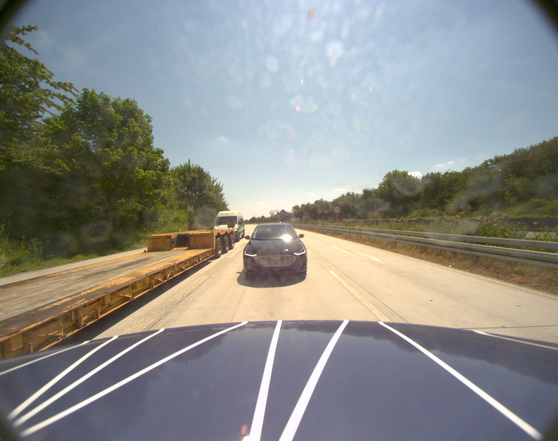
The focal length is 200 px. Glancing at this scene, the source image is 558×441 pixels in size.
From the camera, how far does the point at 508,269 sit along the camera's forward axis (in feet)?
17.1

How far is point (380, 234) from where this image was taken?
12429 mm

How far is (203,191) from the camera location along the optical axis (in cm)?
3523

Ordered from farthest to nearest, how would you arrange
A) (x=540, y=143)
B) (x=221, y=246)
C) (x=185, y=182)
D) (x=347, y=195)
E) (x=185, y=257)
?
(x=347, y=195)
(x=185, y=182)
(x=540, y=143)
(x=221, y=246)
(x=185, y=257)

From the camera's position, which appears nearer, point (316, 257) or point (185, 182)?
point (316, 257)

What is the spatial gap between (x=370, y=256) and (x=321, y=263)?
2.46 m

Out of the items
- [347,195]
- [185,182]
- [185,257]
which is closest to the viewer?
[185,257]

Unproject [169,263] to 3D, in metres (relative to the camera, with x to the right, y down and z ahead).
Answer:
(-3.33, 1.21, 5.91)

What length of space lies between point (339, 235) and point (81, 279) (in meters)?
16.7

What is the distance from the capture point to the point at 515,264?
4663 mm

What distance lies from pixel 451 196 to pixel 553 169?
9.22 meters

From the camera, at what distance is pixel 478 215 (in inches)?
821

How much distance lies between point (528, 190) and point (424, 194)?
41.9 ft

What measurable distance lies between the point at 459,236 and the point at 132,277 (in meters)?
10.1

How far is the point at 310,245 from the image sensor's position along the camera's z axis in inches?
503

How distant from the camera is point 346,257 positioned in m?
8.51

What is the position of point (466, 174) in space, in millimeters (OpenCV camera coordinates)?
(23647, -6060, 24827)

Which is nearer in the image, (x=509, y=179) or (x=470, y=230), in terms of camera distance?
(x=470, y=230)

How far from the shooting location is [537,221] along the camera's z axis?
49.9 feet

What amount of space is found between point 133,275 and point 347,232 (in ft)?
46.3

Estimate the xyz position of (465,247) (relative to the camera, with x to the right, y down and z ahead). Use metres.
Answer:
(6.23, 0.83, 6.57)

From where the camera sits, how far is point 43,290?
3.81 metres

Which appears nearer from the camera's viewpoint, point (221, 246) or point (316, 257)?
point (316, 257)
